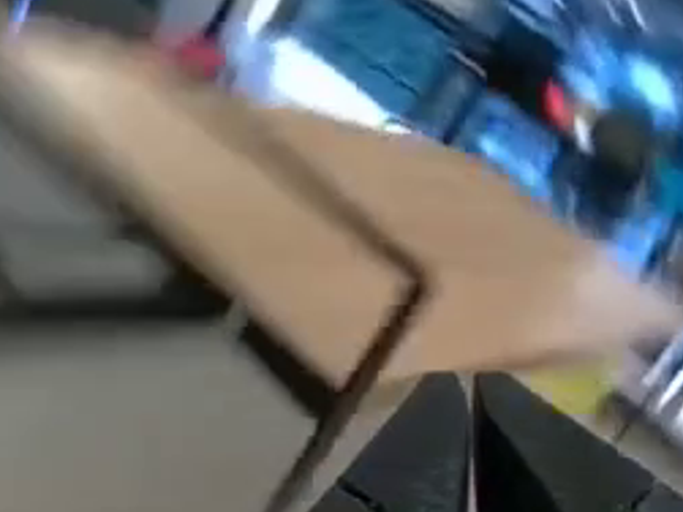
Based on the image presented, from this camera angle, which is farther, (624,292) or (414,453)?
(624,292)

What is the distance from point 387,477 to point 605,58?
10.942 feet

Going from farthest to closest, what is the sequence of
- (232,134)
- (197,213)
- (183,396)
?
(183,396) > (232,134) > (197,213)

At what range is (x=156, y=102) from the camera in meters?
0.331

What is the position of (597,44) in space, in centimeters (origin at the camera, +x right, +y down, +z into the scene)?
(94.1, -77.4, 319.2)

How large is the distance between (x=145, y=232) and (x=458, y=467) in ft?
0.620

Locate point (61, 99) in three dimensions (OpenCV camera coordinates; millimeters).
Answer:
(-90, -50, 289)

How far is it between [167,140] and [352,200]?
0.097 meters

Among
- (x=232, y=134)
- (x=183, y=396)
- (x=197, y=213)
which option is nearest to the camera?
(x=197, y=213)

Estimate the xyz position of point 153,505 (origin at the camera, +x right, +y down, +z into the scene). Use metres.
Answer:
(-0.082, 0.110, 0.391)

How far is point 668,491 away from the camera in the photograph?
7.2 cm

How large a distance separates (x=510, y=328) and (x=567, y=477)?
274mm

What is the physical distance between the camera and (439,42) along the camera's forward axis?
3.429 metres

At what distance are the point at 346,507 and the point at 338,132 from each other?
411 mm

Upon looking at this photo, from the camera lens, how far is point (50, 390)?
0.424 m

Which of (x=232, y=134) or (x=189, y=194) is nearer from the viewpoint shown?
(x=189, y=194)

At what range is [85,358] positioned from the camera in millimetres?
464

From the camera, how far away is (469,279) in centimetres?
37.0

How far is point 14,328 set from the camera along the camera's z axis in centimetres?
45.6

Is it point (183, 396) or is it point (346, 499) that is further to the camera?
point (183, 396)

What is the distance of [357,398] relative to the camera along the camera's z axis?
0.217 m

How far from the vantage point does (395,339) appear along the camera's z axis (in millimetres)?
214

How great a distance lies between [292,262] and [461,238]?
0.168 metres
